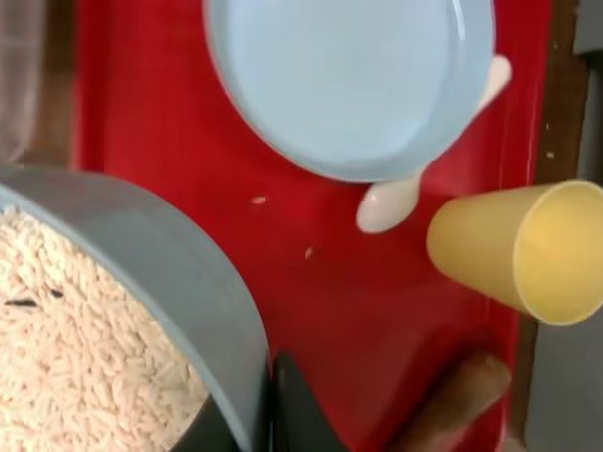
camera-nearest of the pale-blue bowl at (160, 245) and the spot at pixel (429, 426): pale-blue bowl at (160, 245)
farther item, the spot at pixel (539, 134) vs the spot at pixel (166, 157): spot at pixel (539, 134)
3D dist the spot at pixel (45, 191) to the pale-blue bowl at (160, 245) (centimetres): 2.3
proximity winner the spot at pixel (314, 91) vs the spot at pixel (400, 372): spot at pixel (314, 91)
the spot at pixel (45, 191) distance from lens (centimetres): 7.2
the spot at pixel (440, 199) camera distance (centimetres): 29.4
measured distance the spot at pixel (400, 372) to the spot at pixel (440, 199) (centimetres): 12.5
